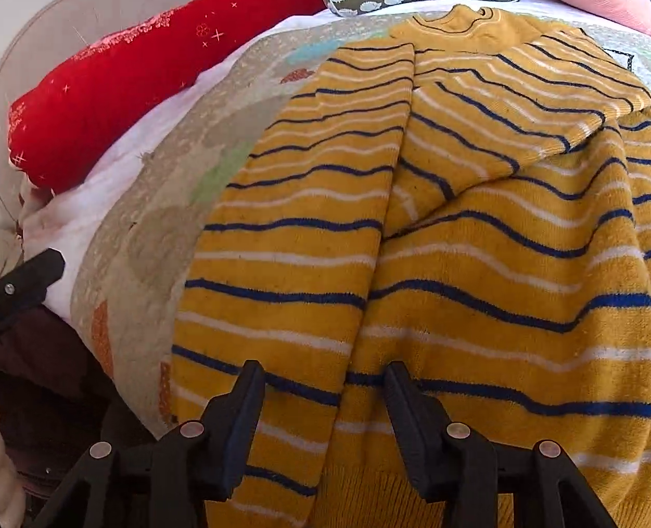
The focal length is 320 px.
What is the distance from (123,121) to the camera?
0.550 meters

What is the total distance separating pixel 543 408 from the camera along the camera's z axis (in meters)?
0.086

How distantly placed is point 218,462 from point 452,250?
11.8 cm

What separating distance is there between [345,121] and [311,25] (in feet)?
1.483

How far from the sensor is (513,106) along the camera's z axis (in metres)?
0.182

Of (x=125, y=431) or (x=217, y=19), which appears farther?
(x=217, y=19)

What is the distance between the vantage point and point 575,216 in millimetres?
123

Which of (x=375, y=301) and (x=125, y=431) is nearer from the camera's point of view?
(x=375, y=301)

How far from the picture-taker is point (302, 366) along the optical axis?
0.125m

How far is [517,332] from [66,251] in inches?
19.64

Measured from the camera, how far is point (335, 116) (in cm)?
23.6

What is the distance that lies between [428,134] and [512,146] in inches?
2.30

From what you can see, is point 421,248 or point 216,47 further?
point 216,47

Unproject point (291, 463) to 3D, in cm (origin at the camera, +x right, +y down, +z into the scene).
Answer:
(-1.3, 7.7, 10.7)

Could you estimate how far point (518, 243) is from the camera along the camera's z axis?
0.127 metres

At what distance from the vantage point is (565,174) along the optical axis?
0.450 feet

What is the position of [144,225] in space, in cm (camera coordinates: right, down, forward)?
(-17.7, -4.1, 27.7)

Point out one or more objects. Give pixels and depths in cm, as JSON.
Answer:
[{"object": "sweater", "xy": [511, 265], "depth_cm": 12.3}]
